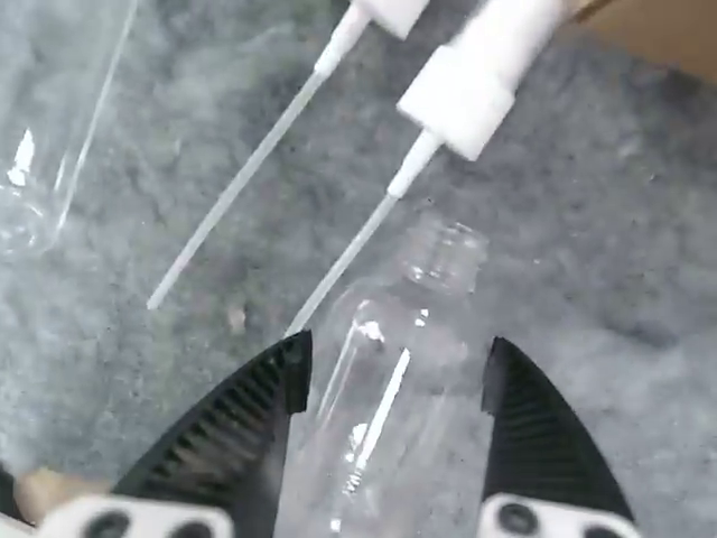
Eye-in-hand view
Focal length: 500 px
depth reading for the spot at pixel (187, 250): 173mm
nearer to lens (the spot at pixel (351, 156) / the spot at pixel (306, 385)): the spot at pixel (306, 385)
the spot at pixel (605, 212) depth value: 158mm
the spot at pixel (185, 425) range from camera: 94mm
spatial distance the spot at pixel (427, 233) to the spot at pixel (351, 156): 35mm
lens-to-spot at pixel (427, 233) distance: 164mm
